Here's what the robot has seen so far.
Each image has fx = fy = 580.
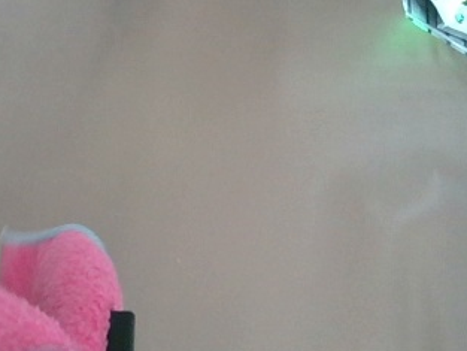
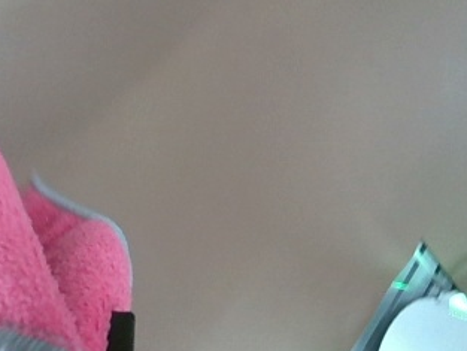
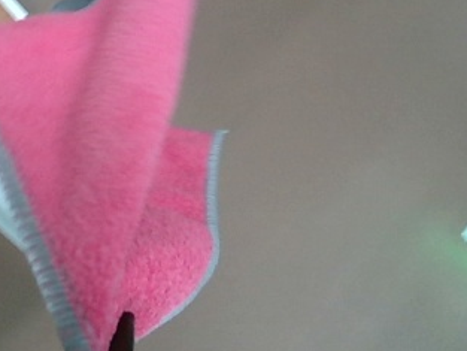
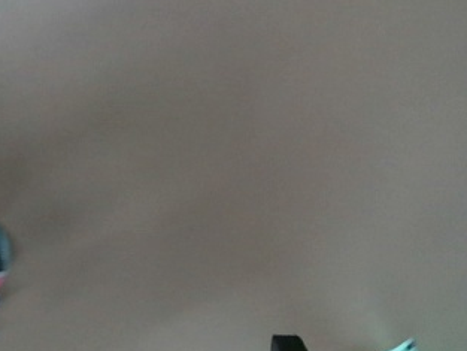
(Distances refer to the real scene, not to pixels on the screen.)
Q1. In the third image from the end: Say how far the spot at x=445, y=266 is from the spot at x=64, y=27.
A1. 20 inches

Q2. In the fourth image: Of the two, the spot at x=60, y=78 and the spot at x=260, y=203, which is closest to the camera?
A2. the spot at x=60, y=78

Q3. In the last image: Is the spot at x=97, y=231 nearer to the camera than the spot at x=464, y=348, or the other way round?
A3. the spot at x=97, y=231

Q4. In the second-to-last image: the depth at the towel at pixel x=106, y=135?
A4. 6 inches

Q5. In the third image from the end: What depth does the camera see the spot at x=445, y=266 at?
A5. 28 inches

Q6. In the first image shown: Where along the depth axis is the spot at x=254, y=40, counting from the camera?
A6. 27 inches

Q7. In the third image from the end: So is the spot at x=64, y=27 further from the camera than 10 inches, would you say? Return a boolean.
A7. true

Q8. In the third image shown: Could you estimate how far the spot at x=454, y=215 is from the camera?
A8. 23 inches

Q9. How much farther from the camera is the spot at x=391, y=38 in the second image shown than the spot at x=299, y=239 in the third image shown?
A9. 5 inches

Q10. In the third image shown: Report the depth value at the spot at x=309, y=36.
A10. 18 inches

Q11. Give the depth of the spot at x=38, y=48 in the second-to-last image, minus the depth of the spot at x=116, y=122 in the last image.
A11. -13 inches

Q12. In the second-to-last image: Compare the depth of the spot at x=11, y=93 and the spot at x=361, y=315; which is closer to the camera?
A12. the spot at x=11, y=93

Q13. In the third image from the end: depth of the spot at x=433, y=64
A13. 26 inches

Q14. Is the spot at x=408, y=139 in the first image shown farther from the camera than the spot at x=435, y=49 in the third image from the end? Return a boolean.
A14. true

